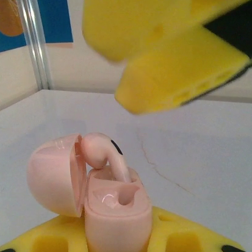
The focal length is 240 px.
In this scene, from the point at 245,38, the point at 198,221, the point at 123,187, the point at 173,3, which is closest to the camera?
the point at 173,3

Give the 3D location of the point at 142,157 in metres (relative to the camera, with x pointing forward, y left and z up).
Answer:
(0.369, -0.026, -0.049)

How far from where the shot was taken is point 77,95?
65.4 cm

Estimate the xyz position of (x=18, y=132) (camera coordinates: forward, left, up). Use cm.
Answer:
(47.3, 21.7, -1.2)

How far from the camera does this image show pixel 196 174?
325 mm

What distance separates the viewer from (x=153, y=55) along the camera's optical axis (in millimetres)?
115

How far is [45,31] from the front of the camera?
0.703 metres

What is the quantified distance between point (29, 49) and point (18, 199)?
0.542 m

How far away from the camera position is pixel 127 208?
0.067 metres

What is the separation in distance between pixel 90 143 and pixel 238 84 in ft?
1.881

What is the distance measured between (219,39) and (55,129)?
410 mm

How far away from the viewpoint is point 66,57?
714 millimetres

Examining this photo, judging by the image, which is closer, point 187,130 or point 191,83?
point 191,83

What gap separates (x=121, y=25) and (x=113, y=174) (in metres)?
0.052

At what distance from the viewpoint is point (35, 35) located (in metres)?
0.699

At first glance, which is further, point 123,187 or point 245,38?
point 245,38

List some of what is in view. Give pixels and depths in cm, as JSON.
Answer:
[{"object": "pale pink charging case", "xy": [117, 231], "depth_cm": 6.2}]

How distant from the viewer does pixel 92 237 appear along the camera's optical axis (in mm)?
65
